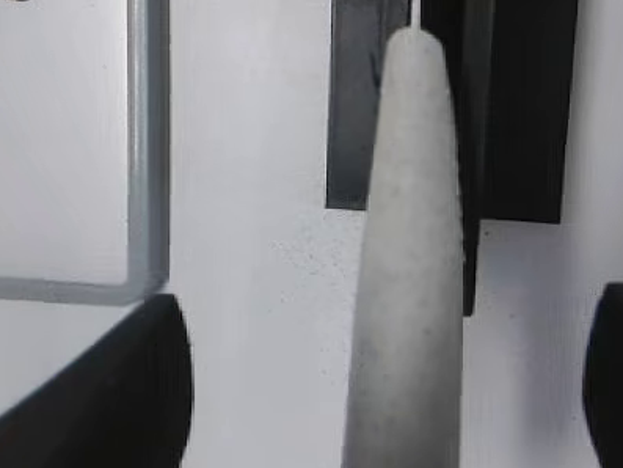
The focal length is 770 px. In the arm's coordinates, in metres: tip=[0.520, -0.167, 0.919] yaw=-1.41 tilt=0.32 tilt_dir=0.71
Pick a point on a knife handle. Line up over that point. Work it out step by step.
Knife handle: pixel (405, 314)
Where the gripper would land: (391, 352)
Gap right in the image ≈ 0.003 m
Gap up in the image ≈ 0.008 m
Image right, in the arm's axes = (cos(yaw), sin(yaw)) = (cos(-1.41), sin(-1.41)) = (0.160, -0.987)
Image up, in the arm's axes = (-sin(yaw), cos(yaw)) = (0.987, 0.160)
Move = gap right × image right + gap up × image up = 0.003 × (0.160, -0.987) + 0.008 × (0.987, 0.160) = (0.008, -0.002) m
Target = tip + move = (0.520, -0.167) + (0.008, -0.002) = (0.528, -0.169) m
Distance to move = √(0.008² + (-0.002)²) = 0.008 m
Lined up already (within 0.02 m)? 0.008 < 0.02, so yes
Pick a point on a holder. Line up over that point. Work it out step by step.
Holder: pixel (520, 32)
Where the gripper would land: (391, 352)
Gap right in the image ≈ 0.021 m
Gap up in the image ≈ 0.055 m
Image right, in the arm's axes = (cos(yaw), sin(yaw)) = (cos(-1.41), sin(-1.41)) = (0.160, -0.987)
Image up, in the arm's axes = (-sin(yaw), cos(yaw)) = (0.987, 0.160)
Move = gap right × image right + gap up × image up = 0.021 × (0.160, -0.987) + 0.055 × (0.987, 0.160) = (0.058, -0.012) m
Target = tip + move = (0.520, -0.167) + (0.058, -0.012) = (0.578, -0.179) m
Distance to move = √(0.058² + (-0.012)²) = 0.059 m
Lined up already (within 0.02 m)? 0.059 ≥ 0.02, so no
